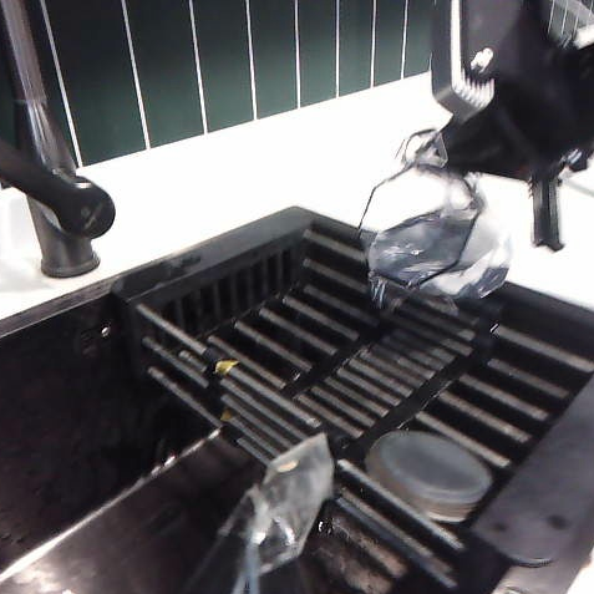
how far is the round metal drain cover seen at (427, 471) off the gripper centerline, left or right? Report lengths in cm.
8.2cm right

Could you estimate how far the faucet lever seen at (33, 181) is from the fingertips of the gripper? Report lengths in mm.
357mm

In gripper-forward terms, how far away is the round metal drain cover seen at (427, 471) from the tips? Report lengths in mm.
200mm

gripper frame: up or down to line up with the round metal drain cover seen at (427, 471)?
down

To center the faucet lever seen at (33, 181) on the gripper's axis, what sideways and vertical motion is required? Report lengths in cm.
18.0cm left, 3.6cm down

